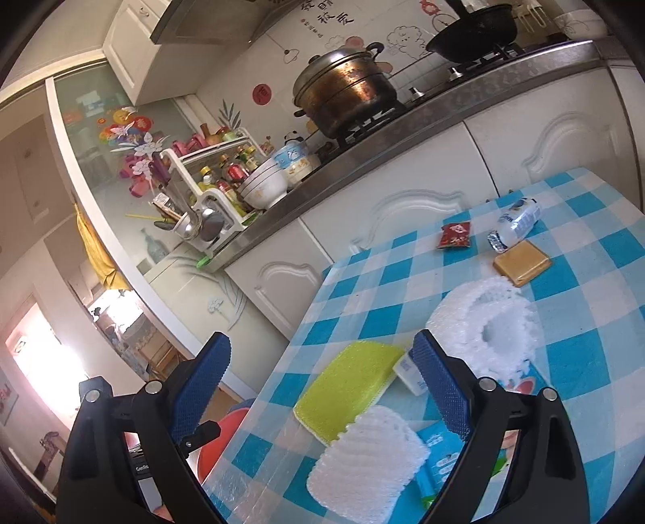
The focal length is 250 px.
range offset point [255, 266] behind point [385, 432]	23.9 inches
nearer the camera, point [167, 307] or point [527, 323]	point [527, 323]
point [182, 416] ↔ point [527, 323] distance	8.1 inches
